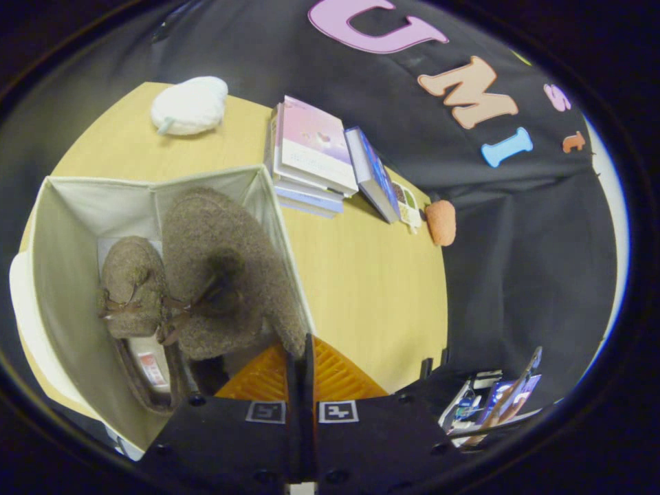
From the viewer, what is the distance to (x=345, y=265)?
45.6 centimetres

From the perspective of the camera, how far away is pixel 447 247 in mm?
1195

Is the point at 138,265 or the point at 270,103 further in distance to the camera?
the point at 270,103

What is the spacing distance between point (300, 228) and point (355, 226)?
0.16 metres

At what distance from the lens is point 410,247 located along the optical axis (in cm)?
68.4

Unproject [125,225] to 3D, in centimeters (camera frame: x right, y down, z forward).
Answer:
(-21.6, -3.1, 16.6)

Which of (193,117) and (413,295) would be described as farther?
(413,295)

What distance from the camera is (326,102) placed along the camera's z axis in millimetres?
595

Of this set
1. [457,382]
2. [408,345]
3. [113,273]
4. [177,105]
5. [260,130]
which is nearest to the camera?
[113,273]

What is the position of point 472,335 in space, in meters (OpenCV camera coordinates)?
(0.856, 0.570, 1.031)

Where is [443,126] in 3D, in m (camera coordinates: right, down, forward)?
(0.440, -0.518, 0.653)

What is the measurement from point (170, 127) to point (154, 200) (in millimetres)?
234

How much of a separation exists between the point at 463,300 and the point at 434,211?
69.0 cm

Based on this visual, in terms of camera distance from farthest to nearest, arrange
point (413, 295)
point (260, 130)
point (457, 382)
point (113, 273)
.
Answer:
point (457, 382), point (413, 295), point (260, 130), point (113, 273)

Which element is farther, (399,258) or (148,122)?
(399,258)

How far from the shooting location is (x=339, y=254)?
0.46 metres

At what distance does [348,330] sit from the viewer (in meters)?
0.40

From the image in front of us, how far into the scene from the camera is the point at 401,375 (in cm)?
47.5

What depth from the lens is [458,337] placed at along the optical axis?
3.579 ft

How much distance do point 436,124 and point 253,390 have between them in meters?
0.94

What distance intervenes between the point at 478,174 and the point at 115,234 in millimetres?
1257

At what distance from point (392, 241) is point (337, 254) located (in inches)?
9.10

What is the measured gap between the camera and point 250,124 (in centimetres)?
42.0
